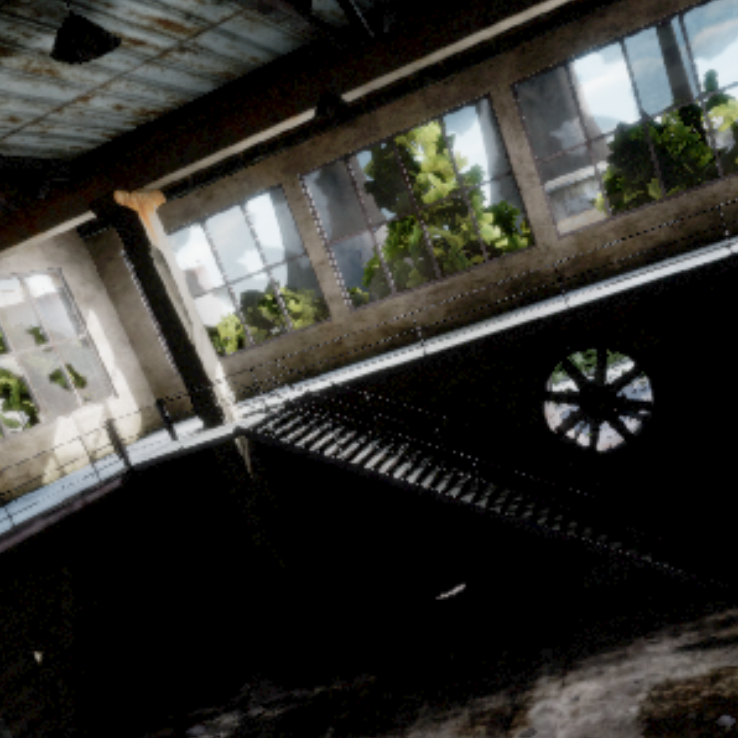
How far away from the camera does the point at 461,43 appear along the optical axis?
10800mm

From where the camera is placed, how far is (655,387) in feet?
44.2

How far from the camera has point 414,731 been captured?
9.45 m

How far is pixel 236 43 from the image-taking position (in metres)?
13.4

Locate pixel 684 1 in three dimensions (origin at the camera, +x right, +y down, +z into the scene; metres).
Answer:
(4.90, -5.56, 12.35)

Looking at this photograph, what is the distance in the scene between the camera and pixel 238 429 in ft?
37.2

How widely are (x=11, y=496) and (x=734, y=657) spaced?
36.1 ft

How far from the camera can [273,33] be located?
13544 mm

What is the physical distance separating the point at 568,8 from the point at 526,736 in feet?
35.5

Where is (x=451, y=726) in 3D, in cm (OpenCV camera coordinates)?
(104, 440, 923)

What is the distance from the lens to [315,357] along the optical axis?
618 inches

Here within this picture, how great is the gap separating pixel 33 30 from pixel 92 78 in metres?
2.06

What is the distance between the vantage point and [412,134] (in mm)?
30440

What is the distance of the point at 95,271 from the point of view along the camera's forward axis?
663 inches

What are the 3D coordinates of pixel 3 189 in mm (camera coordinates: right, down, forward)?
(-6408, -3093, 15395)

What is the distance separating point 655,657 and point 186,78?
11.7 metres
